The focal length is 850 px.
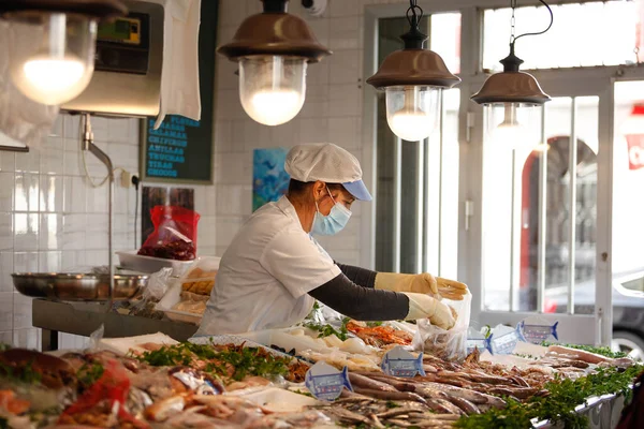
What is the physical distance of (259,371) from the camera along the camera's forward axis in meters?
2.91

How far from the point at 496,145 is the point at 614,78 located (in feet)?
6.94

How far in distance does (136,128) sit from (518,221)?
288 centimetres

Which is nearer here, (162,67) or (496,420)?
(496,420)

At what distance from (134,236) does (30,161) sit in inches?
42.9

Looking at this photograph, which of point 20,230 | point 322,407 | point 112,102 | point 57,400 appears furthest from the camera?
point 20,230

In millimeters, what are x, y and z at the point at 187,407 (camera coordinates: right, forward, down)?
(-372, 2348, 533)

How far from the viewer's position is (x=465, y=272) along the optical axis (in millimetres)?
6188

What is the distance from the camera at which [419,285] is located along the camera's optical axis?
12.5 feet

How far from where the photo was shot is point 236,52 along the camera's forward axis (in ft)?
9.20

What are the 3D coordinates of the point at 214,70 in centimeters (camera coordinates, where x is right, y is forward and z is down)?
(-90, 709, -121)

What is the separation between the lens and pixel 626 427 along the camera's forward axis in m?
2.49

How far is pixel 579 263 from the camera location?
586 centimetres

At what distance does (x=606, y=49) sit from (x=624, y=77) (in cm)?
23

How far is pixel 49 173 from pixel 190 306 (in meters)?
1.93

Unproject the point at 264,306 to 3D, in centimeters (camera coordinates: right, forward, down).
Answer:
(-24, 357, 39)

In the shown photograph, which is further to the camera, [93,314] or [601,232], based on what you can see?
[601,232]

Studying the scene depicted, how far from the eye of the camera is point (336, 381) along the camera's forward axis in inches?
107

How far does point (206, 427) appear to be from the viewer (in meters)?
2.22

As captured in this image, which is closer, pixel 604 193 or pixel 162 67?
pixel 162 67

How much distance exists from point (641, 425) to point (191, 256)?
3070mm

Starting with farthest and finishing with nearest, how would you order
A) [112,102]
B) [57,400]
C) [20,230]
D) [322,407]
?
[20,230]
[112,102]
[322,407]
[57,400]

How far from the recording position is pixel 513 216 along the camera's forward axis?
6.04 meters
